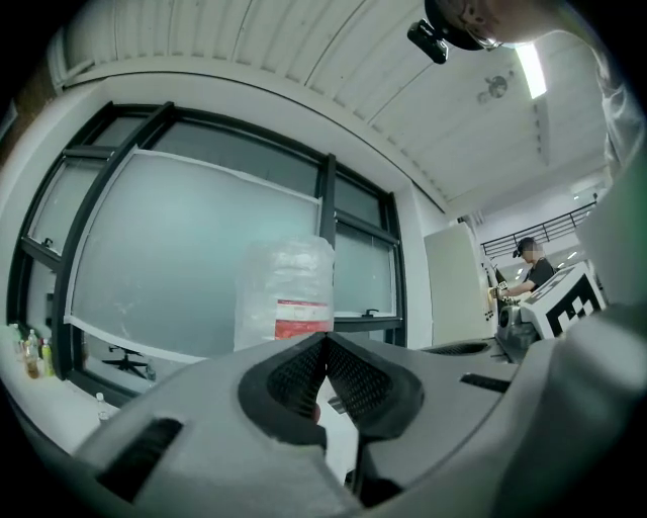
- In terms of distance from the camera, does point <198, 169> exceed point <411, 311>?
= no
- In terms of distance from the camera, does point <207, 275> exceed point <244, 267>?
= yes
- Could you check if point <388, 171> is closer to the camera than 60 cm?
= no
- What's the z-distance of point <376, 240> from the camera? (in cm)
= 141
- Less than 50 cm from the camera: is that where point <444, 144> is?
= no
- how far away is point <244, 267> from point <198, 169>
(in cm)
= 99
